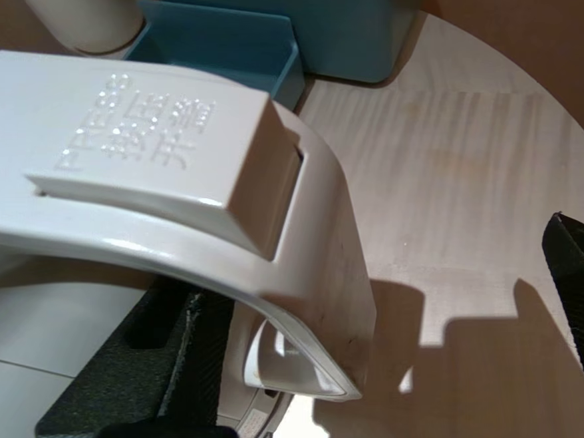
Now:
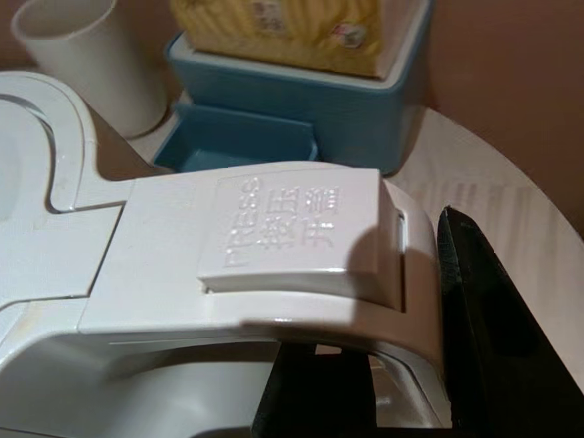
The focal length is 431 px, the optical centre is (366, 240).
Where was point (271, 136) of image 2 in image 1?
[247, 36]
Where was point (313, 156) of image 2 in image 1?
[294, 56]
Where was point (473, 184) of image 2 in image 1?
[476, 92]
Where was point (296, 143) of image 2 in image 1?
[275, 42]
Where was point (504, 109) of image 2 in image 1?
[519, 22]
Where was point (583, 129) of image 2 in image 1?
out of view
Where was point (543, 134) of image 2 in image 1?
[563, 53]
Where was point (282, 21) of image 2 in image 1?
out of view
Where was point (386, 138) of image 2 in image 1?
[373, 31]
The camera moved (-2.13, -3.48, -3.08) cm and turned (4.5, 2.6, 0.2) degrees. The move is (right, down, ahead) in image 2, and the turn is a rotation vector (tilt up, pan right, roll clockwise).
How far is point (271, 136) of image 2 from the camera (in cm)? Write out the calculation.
In image 1: (247, 36)
Lens distortion: small
With the camera's turn undone = (247, 36) rotated by (-4.5, -2.6, -0.2) degrees = (229, 74)
Parallax in y = 74 - 136 = -62 px
Pixels from centre = 74 - 240 = -166 px
Depth = (focal length * move down - pixels from centre * move ahead) / parallax = (431 * (-3.48) - (-166) * (-3.08)) / (-62) = (-1499.88 - 511.28) / (-62) = -2011.16 / (-62) = 32.4 cm
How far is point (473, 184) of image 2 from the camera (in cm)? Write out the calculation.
In image 1: (476, 92)
Lens distortion: small
With the camera's turn undone = (476, 92) rotated by (-4.5, -2.6, -0.2) degrees = (453, 130)
Parallax in y = 130 - 184 = -54 px
Pixels from centre = 130 - 240 = -110 px
Depth = (focal length * move down - pixels from centre * move ahead) / parallax = (431 * (-3.48) - (-110) * (-3.08)) / (-54) = (-1499.88 - 338.8) / (-54) = -1838.68 / (-54) = 34.0 cm
